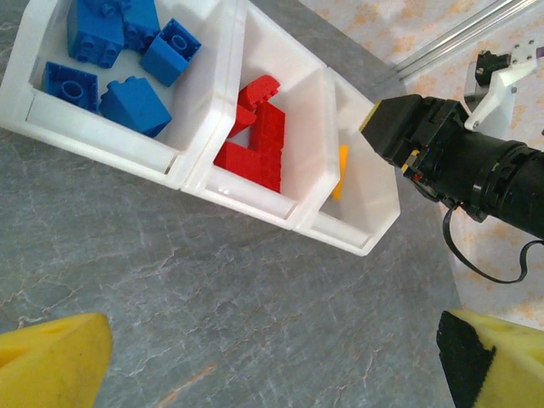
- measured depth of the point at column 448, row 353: 8.8 centimetres
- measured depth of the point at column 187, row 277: 27.0 centimetres
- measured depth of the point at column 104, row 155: 22.3 centimetres
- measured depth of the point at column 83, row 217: 23.2 centimetres
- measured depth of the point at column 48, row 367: 7.2 centimetres
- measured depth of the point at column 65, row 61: 25.2 centimetres
